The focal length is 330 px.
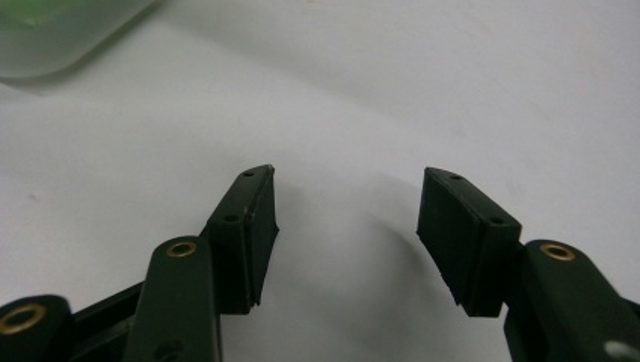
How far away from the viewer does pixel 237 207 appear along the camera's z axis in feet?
0.234

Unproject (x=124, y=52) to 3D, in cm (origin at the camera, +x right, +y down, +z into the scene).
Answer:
(-8.3, -5.5, 13.9)

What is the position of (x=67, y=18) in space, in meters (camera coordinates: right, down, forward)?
(-0.087, -0.056, 0.112)

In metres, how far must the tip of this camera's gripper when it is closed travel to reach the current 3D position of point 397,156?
0.034

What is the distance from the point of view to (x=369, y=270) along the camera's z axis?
0.344ft

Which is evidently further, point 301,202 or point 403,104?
point 403,104

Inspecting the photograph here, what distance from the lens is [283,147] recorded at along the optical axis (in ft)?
0.412

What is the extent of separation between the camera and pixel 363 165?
12.7 cm

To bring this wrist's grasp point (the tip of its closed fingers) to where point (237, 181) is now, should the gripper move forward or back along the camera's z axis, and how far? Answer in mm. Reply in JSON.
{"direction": "back", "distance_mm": 28}

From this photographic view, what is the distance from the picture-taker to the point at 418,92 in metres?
0.154

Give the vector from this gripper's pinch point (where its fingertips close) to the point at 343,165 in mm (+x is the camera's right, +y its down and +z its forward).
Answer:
(0, -13, 13)

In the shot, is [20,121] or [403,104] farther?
[403,104]

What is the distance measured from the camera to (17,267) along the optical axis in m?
0.089

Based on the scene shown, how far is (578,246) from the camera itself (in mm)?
123

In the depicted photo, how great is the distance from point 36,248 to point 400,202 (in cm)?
11.4

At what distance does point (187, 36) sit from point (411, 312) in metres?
0.147

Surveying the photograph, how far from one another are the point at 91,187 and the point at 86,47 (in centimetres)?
6.0

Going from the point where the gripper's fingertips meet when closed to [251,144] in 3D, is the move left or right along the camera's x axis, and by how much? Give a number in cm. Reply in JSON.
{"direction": "left", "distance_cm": 3.5}

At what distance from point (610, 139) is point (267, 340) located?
18.2 centimetres

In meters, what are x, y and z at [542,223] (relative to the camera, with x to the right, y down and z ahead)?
(0.086, 0.017, 0.126)

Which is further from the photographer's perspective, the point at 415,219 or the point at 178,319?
the point at 415,219

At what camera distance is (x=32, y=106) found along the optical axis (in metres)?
0.118

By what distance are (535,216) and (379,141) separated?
0.220 feet

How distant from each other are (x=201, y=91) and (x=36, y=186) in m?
0.064

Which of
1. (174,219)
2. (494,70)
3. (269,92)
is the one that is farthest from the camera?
(494,70)

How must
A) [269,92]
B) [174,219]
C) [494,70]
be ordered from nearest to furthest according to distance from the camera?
[174,219]
[269,92]
[494,70]

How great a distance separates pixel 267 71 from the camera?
0.146 meters
